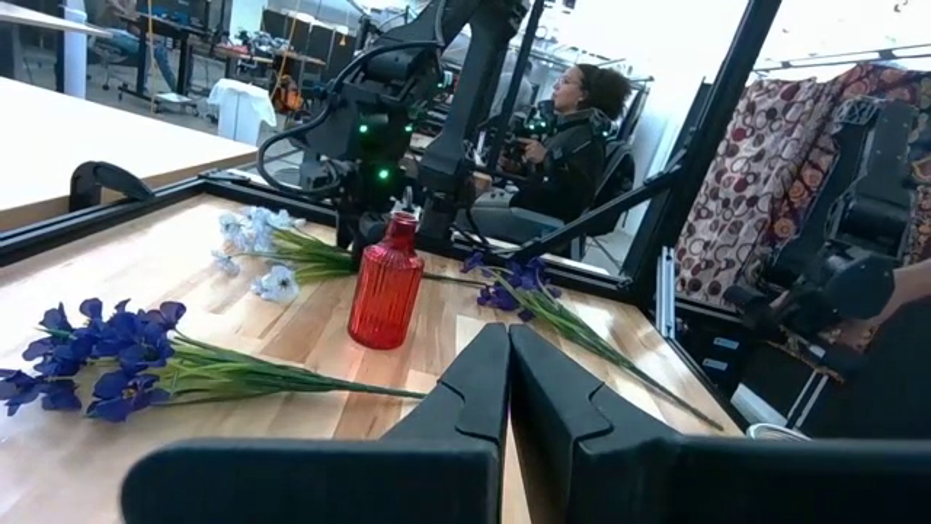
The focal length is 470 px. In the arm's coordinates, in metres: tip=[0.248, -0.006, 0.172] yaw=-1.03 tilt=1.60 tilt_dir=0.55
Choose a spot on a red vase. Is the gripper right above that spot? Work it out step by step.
Red vase: at (393, 264)
Going straight down, the gripper lands: below the image
Error right in the image ≈ -0.056 m
Error up in the image ≈ 0.314 m
Image right, in the arm's axes = (cos(yaw), sin(yaw)) = (cos(-1.03), sin(-1.03)) = (0.515, -0.857)
Image up, in the arm's axes = (-sin(yaw), cos(yaw)) = (0.857, 0.515)
Move = error right × image right + error up × image up = -0.056 × (0.515, -0.857) + 0.314 × (0.857, 0.515) = (0.240, 0.210) m
Target = tip + move = (0.248, -0.006) + (0.240, 0.210) = (0.488, 0.204) m
Distance to move = √(0.240² + 0.210²) = 0.319 m
Lined up (within 0.02 m)? 0.319 ≥ 0.02, so no
